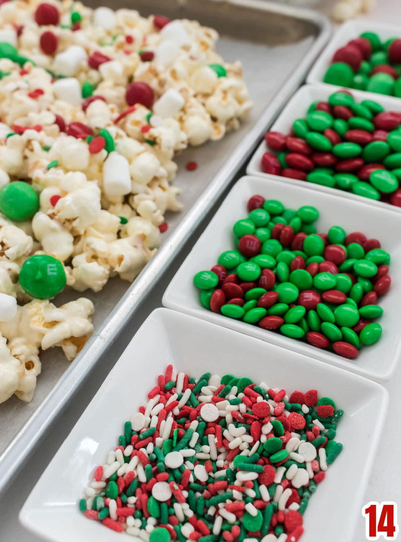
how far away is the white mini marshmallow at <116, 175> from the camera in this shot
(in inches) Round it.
approx. 10 inches

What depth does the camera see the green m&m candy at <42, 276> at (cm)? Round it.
approx. 23 centimetres

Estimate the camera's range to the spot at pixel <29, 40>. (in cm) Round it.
approx. 31 centimetres

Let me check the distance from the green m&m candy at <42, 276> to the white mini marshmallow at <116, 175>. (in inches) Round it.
approx. 2 inches

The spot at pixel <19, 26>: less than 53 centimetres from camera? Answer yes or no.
yes

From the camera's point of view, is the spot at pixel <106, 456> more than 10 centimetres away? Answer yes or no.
yes

